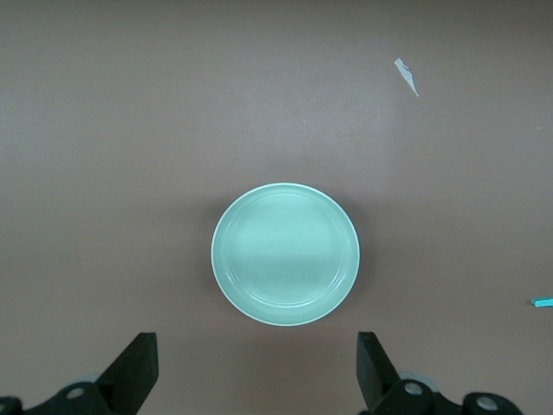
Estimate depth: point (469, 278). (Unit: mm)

468 millimetres

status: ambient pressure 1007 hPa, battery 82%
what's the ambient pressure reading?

the ambient pressure is 1007 hPa.

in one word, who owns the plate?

unknown

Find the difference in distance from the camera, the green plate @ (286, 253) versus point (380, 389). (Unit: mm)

361 millimetres

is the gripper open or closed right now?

it's open

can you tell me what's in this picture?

a round mint-green plate sits on a plain greyish-brown surface between two black gripper fingers, with a small pale scrap near the top and a bit of something turquoise at the right edge.

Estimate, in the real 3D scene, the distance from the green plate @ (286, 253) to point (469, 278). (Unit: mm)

260 millimetres

